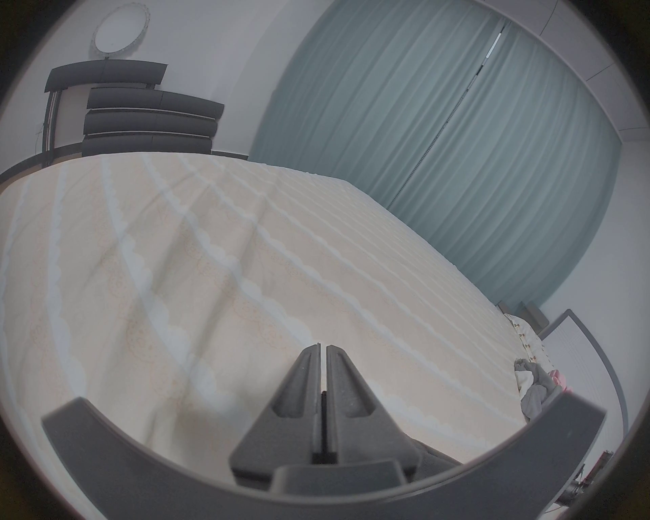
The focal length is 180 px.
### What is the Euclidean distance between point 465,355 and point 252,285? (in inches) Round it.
Around 15 inches, point to point.

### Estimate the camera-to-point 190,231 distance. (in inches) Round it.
Around 6 inches.

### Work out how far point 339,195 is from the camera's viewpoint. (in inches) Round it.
Point 339,195 sits about 26 inches away.

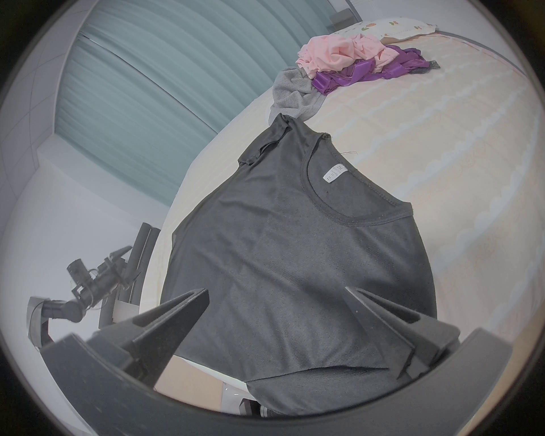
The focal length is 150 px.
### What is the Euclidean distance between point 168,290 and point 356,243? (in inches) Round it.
Around 19 inches, point to point.

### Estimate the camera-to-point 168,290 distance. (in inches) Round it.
Around 14 inches.

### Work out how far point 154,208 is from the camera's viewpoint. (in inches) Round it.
Point 154,208 sits about 82 inches away.

